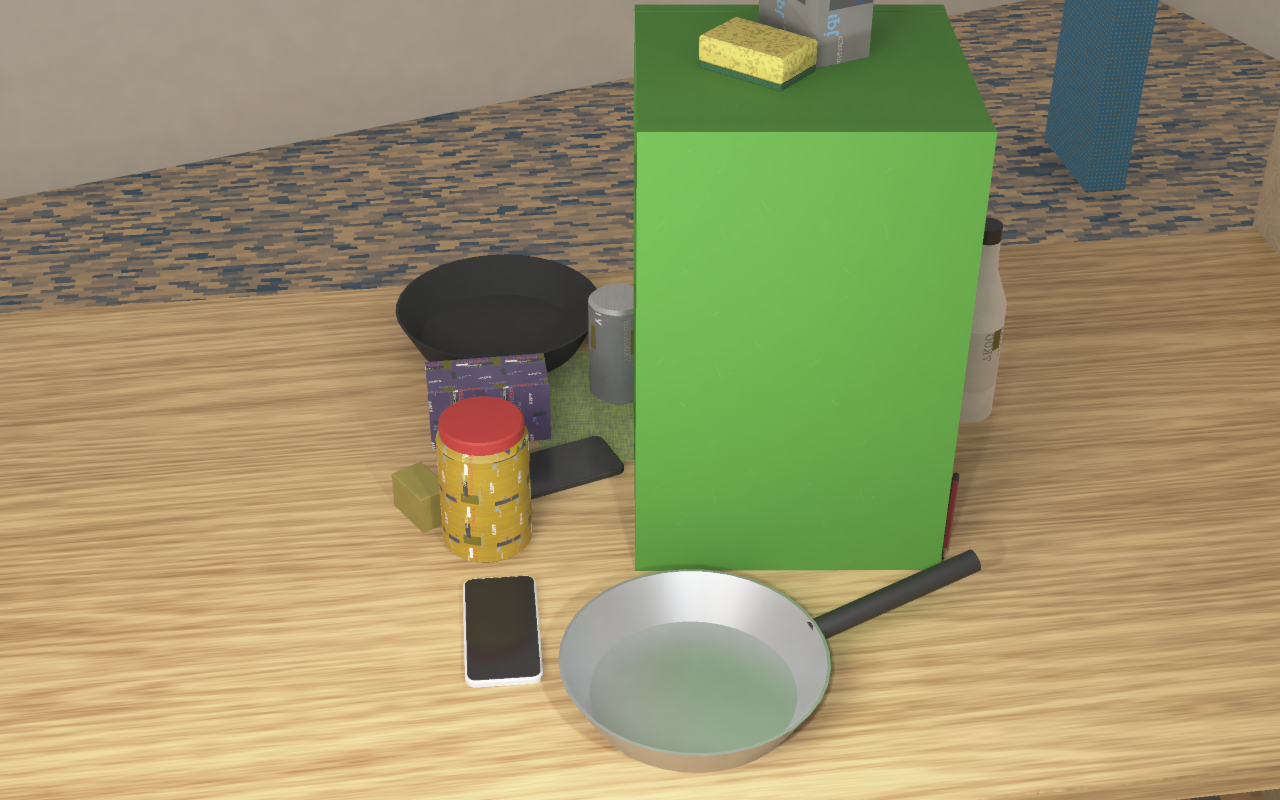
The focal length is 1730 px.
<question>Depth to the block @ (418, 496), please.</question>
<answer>~1.72 metres.</answer>
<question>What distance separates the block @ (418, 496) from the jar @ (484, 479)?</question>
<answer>~0.11 metres.</answer>
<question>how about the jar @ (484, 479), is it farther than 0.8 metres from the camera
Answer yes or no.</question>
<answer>Yes.</answer>
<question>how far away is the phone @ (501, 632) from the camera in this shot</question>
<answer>~1.60 metres.</answer>
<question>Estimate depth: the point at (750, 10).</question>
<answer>~1.65 metres.</answer>
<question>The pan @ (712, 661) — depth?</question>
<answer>~1.58 metres.</answer>
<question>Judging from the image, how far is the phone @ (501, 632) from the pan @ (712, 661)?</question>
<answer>~0.20 metres.</answer>
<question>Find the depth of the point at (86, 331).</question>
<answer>~2.05 metres.</answer>
